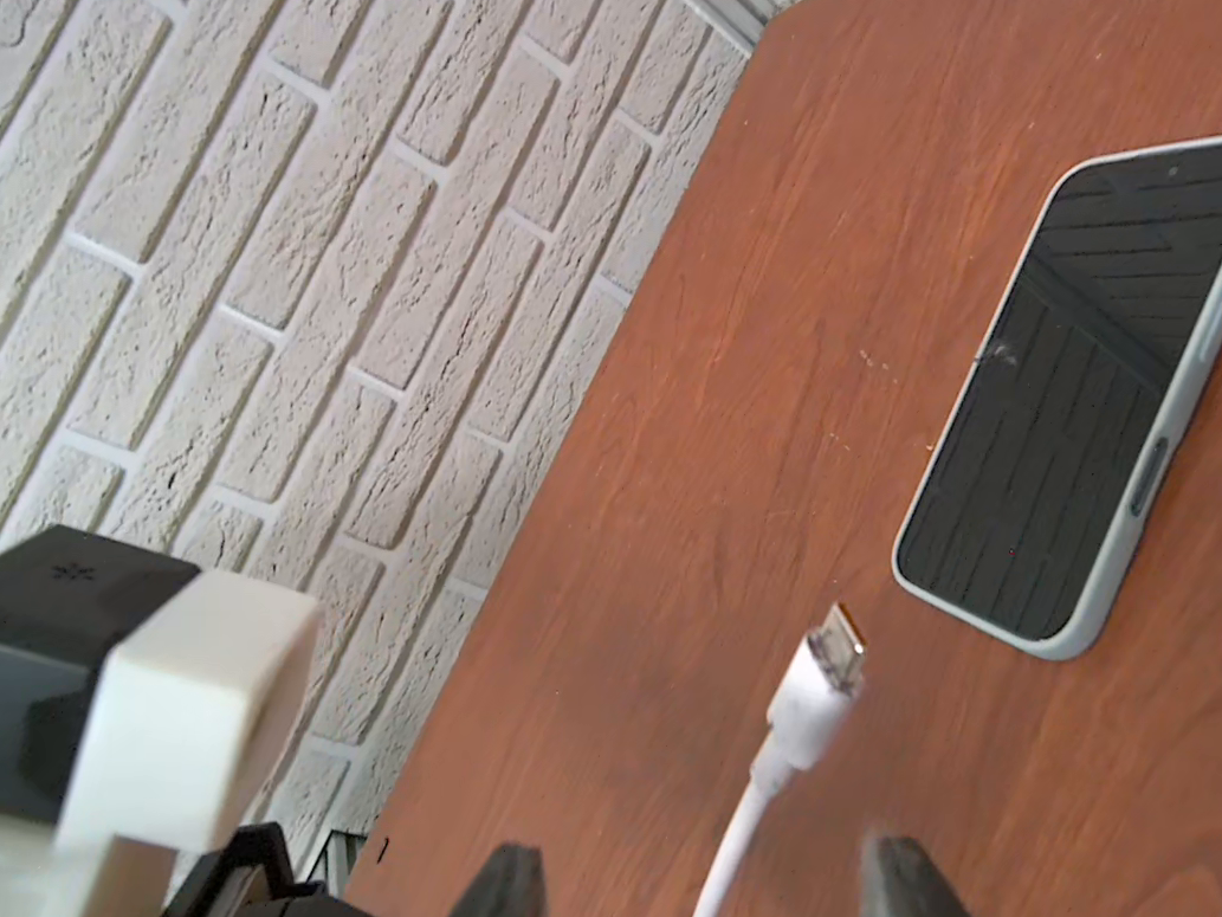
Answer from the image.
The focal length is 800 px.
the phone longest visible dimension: 15 centimeters
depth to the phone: 24 centimeters
